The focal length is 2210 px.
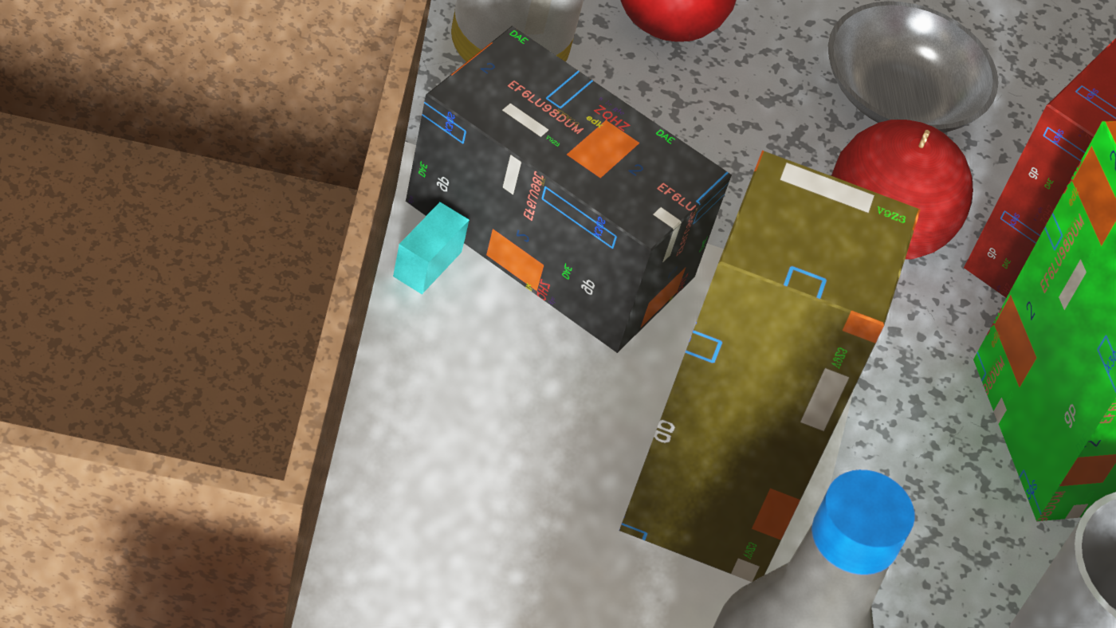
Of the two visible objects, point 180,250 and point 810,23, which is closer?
point 180,250

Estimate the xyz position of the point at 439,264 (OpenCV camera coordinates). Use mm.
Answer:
(-55, -23, 1038)

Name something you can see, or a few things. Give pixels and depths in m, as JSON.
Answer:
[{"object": "bowl", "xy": [912, 65], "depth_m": 1.195}]

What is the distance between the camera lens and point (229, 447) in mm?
965

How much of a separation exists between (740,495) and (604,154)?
17.8cm

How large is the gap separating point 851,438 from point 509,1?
274 millimetres

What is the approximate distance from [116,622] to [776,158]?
31.0 centimetres

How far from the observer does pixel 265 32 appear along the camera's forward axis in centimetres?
99.5

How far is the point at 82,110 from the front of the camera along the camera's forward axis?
3.445 feet

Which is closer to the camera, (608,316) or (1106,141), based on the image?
(1106,141)

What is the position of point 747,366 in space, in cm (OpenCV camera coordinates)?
(7.4, 2.1, 86.9)

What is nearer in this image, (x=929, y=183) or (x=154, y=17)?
(x=154, y=17)

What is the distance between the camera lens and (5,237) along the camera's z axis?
1013 mm

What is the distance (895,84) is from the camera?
3.882 feet

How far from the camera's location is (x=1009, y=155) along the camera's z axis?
1172 millimetres

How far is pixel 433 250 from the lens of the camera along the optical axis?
1026 millimetres

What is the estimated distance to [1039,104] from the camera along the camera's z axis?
1.200m

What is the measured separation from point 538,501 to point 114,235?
0.234 metres
